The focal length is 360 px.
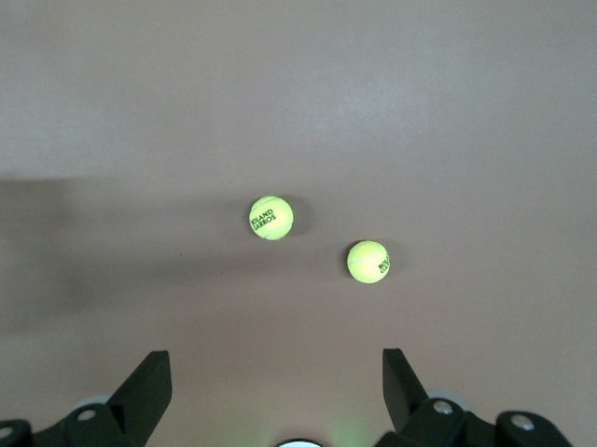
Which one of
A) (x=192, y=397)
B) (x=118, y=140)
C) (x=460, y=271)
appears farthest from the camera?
(x=192, y=397)

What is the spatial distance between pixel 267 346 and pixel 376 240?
280 mm

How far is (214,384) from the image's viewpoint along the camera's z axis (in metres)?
0.690

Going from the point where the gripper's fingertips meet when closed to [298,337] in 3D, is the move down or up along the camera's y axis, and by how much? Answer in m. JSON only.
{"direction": "down", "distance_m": 0.147}

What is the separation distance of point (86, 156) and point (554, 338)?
876mm

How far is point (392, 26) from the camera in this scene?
1.748 feet

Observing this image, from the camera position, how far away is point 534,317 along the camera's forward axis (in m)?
0.639

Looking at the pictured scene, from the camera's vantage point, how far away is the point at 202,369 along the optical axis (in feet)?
2.239

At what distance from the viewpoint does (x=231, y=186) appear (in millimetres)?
597

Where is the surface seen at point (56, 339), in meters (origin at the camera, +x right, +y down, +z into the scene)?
(-0.460, 0.216, 0.673)

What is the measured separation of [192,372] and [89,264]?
0.276 meters

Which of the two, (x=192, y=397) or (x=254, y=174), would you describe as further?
(x=192, y=397)

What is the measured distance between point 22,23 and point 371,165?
1.889ft

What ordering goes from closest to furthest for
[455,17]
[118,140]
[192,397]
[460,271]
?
[455,17] < [118,140] < [460,271] < [192,397]

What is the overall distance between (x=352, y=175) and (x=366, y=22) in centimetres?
22.8

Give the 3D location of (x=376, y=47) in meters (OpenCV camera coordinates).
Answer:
(0.114, -0.268, 0.540)

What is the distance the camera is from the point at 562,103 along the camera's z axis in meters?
0.552

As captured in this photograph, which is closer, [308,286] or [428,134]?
[428,134]

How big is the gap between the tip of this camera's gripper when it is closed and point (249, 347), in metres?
0.539

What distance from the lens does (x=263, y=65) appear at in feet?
1.806

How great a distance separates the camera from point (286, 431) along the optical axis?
2.335ft

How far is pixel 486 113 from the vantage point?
1.833 feet

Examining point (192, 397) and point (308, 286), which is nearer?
point (308, 286)

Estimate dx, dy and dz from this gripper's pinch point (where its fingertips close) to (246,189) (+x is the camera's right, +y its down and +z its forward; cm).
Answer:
(-7.8, -11.8, 43.4)

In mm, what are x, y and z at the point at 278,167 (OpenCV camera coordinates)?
(-36, -94, 587)

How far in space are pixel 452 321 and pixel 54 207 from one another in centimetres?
72.5

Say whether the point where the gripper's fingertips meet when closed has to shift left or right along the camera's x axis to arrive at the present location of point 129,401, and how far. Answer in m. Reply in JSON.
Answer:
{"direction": "left", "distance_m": 0.044}
